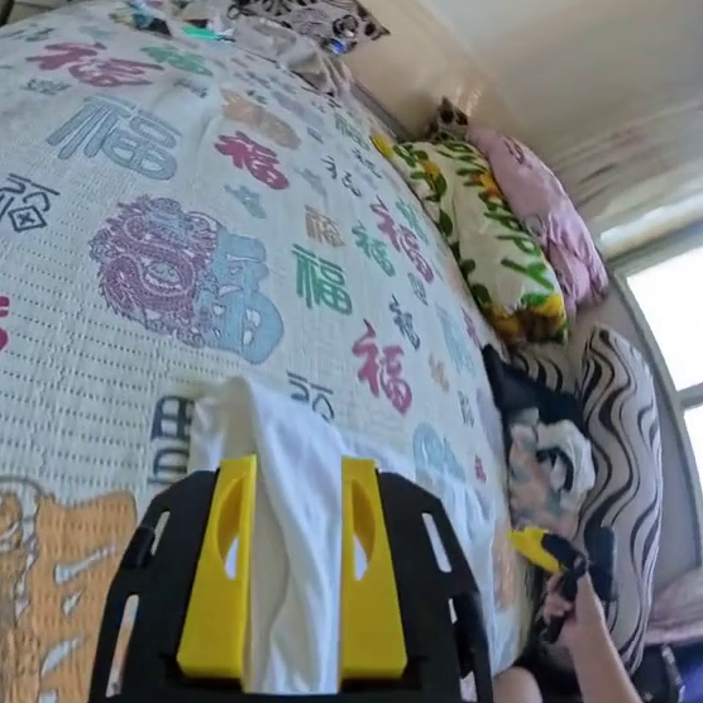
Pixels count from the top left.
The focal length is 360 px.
When the spot at (310, 411) and the spot at (532, 388) are compared by distance to the camera, the closer is the spot at (310, 411).
The range from the camera to the spot at (564, 302) is 1205 mm.
In this photo, of the spot at (503, 448) and the spot at (410, 288), the more distant one is the spot at (503, 448).
As far as I can tell, the spot at (311, 400) is 338 mm from the camera.
The estimated distance from the spot at (564, 302) to the spot at (503, 448) is 730 mm.
Between the spot at (532, 388) and the spot at (410, 288), the distance is 505 mm.
